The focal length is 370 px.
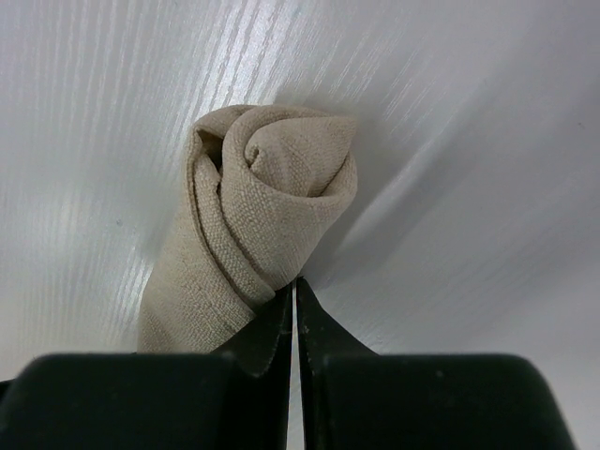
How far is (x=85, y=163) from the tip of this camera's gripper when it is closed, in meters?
0.10

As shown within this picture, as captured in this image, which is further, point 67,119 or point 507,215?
point 67,119

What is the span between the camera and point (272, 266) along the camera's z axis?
0.363 ft

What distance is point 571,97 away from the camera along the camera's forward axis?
9.6 cm

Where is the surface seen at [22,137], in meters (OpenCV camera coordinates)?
(-0.117, -0.038, 0.154)

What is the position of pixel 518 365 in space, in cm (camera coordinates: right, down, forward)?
(2.0, 1.3, 3.3)

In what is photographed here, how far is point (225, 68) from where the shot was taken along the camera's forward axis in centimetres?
11.7

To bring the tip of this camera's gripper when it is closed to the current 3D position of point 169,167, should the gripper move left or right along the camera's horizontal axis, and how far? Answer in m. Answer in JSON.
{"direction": "left", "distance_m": 0.048}

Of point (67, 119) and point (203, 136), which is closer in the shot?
point (203, 136)

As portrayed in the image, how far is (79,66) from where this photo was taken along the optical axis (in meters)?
0.13

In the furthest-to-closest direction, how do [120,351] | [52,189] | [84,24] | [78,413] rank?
[120,351] → [52,189] → [84,24] → [78,413]

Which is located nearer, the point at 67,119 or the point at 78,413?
the point at 78,413

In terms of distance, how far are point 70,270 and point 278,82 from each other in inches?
6.04

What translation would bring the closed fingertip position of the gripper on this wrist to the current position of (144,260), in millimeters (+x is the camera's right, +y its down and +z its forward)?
(-70, -5, 23)

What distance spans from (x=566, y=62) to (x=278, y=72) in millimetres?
78

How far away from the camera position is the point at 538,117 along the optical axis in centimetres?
10.1

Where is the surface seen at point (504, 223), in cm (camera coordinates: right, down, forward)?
(6.7, -0.1, 11.8)

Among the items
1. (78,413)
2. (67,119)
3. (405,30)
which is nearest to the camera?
(78,413)

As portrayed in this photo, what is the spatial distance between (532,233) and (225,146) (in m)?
0.10

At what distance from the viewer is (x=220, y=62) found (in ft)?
0.38

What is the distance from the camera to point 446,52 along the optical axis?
3.88 inches

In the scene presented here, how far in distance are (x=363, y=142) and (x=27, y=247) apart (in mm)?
184

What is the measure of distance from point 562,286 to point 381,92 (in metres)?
0.09

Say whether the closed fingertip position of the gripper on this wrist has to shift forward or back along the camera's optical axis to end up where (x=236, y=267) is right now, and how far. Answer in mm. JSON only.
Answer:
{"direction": "back", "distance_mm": 41}

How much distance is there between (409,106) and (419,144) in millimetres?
12

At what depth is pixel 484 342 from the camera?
0.473ft

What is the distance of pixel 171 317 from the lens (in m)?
0.13
